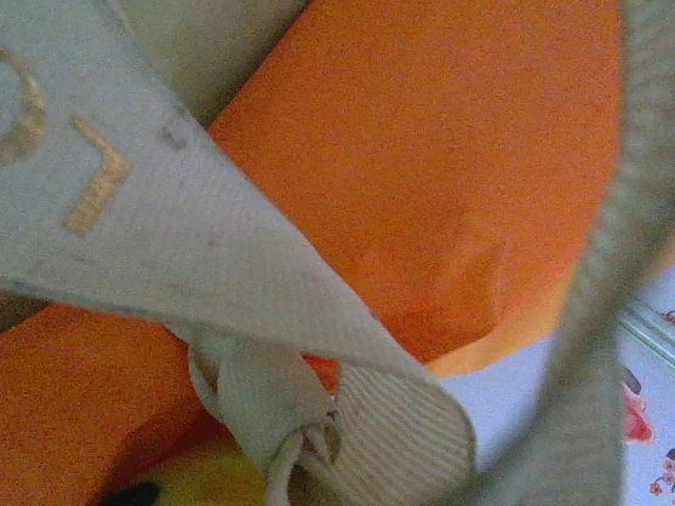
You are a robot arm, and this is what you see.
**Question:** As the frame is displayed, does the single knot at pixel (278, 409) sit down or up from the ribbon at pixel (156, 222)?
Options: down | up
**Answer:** down

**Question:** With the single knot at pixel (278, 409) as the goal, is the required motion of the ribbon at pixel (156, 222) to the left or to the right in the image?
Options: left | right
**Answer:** right

